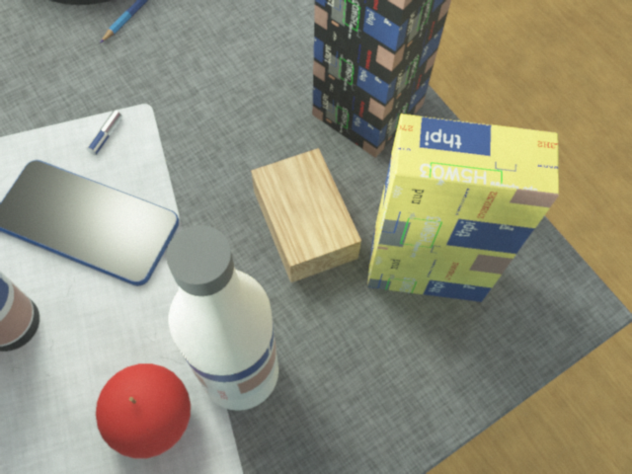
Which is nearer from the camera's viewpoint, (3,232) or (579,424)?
(3,232)

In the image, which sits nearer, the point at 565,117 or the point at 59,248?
the point at 59,248

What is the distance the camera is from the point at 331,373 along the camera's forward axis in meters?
0.534

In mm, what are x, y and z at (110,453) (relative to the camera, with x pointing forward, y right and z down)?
(506, -151, 159)

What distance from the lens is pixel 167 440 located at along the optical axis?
18.52 inches

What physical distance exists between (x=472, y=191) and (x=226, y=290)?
0.156 m

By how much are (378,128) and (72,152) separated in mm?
270

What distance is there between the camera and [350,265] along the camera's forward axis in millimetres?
572

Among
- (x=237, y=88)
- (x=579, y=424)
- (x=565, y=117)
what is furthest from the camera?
(x=565, y=117)

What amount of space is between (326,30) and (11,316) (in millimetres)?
311

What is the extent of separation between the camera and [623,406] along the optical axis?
1323 millimetres

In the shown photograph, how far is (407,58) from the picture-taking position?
0.515 metres

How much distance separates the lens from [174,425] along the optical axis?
47.1cm

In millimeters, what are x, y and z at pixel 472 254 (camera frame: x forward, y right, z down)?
(478, 108, 12)

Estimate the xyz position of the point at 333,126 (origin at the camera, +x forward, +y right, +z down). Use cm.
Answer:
(62.2, 1.6, -9.9)

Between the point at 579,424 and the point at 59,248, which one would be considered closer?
the point at 59,248

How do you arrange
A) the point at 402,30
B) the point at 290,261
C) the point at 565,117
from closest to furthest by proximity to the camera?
the point at 402,30
the point at 290,261
the point at 565,117

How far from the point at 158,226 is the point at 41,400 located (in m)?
0.161

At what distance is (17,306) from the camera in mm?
503

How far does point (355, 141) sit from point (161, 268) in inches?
7.95

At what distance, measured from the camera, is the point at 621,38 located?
1.692 meters

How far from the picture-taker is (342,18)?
1.621 ft

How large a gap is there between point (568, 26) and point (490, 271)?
141.1 cm
